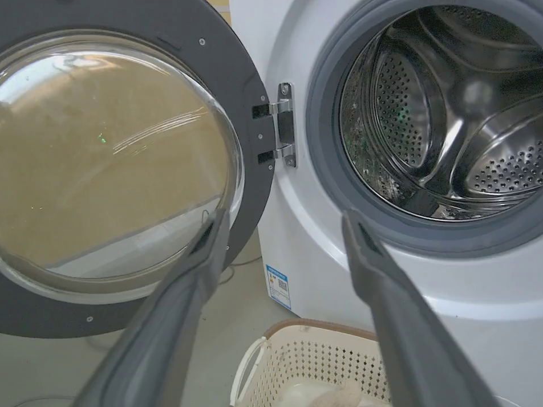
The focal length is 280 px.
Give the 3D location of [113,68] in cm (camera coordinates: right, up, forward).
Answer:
(-18.3, 15.7, 32.3)

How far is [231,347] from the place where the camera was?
65.4 cm

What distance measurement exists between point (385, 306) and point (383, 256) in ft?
0.055

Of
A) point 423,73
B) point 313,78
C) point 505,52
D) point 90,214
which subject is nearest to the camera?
point 90,214

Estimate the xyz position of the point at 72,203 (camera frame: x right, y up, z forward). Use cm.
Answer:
(-24.4, 0.0, 34.4)

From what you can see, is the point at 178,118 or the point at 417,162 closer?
the point at 178,118

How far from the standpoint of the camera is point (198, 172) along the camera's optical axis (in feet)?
1.323

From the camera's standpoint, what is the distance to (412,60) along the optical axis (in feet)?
2.097

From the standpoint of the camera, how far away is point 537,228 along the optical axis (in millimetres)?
280

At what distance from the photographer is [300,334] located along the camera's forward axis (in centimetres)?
51.9

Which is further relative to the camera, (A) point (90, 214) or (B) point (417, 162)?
(B) point (417, 162)

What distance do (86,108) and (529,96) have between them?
2.465 ft

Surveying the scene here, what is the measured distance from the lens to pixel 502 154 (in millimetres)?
575

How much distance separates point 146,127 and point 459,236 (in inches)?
16.85

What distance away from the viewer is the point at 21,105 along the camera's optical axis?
30.0cm

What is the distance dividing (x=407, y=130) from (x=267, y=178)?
0.450m

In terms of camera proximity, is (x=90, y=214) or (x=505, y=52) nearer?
(x=90, y=214)

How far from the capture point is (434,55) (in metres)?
0.594

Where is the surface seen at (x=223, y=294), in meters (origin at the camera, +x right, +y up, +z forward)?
(-0.137, -0.262, 0.807)

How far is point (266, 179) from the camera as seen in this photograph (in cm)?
47.5

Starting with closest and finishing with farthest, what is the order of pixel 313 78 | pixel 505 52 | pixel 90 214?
1. pixel 90 214
2. pixel 313 78
3. pixel 505 52

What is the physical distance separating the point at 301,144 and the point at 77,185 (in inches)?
12.79

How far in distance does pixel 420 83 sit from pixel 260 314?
2.290 ft
